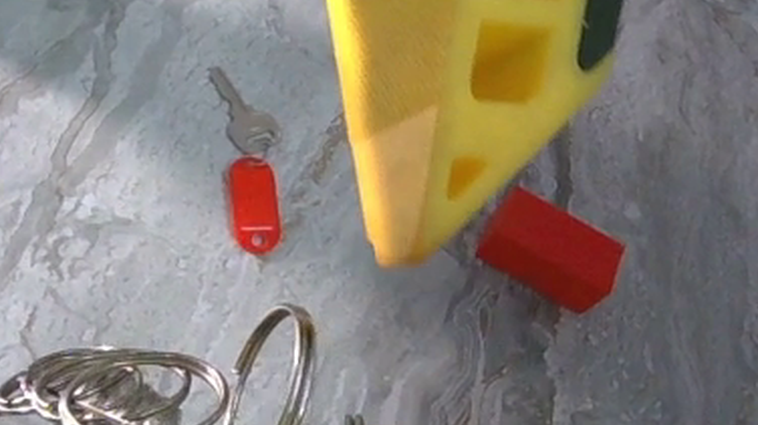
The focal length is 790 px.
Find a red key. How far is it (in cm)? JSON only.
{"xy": [250, 180], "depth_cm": 36.9}
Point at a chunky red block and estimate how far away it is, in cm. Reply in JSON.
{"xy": [551, 250], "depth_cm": 36.3}
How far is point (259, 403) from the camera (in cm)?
32.6
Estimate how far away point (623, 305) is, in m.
0.39
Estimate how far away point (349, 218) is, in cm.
38.0
